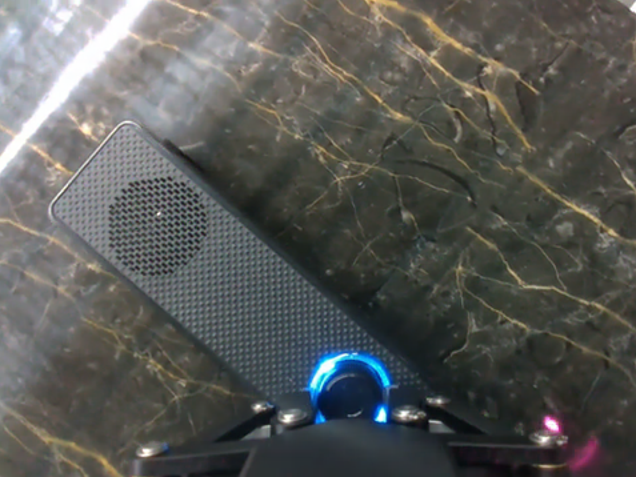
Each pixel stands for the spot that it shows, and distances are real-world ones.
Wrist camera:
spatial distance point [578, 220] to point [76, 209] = 24.3 cm
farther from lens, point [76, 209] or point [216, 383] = point [216, 383]
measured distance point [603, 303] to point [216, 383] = 21.1 cm
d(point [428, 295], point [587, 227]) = 9.0 cm
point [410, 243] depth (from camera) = 31.8 cm
